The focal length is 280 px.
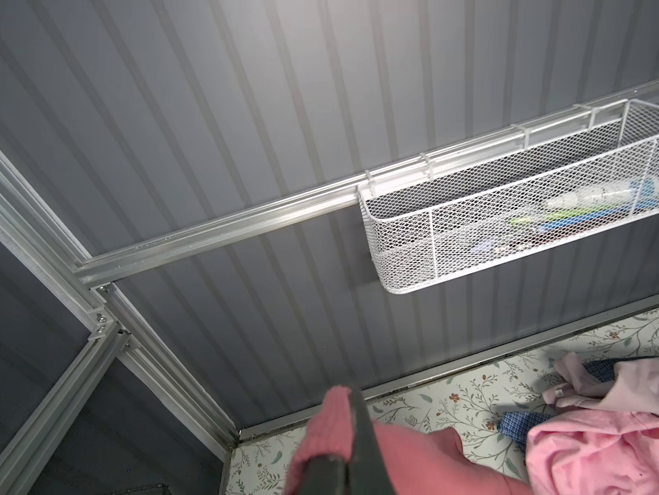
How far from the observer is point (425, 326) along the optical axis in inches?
23.07

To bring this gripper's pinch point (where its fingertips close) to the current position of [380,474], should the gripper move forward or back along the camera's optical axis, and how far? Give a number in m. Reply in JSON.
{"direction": "back", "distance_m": 0.033}

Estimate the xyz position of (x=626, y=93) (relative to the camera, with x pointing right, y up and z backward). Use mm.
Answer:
(429, 208, -376)

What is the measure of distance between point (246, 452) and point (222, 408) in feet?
0.336

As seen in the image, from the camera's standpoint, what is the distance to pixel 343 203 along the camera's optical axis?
404 millimetres

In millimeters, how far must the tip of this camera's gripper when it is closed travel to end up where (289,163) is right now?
345

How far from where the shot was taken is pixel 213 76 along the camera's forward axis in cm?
33.6

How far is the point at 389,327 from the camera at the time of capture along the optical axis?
576 mm

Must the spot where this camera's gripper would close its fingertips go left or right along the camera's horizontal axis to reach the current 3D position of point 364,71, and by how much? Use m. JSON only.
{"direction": "right", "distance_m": 0.040}

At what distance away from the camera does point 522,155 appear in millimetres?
396

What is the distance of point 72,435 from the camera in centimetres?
37.8

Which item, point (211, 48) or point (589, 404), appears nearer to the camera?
point (211, 48)

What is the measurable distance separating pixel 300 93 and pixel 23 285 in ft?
1.384

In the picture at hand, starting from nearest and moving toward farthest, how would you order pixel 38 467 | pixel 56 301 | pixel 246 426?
pixel 38 467 → pixel 56 301 → pixel 246 426

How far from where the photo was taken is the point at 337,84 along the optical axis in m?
0.350

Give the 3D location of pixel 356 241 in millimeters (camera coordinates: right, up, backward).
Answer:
(47, 9, -465)

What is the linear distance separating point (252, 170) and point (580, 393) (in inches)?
24.79

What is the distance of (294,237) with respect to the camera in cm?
44.9

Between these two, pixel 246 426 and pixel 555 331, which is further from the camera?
pixel 246 426

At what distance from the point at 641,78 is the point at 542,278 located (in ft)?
1.110

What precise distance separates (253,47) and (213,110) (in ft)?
0.280

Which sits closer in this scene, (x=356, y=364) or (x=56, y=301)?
(x=56, y=301)

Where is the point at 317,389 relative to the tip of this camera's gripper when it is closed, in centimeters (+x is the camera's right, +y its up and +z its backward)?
(-3.0, -26.0, -55.8)

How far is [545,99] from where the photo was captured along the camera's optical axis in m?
0.381

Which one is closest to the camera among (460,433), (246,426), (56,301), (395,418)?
(56,301)

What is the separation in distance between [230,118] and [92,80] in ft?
0.487

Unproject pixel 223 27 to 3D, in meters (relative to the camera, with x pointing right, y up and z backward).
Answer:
(-0.118, 0.228, -0.315)
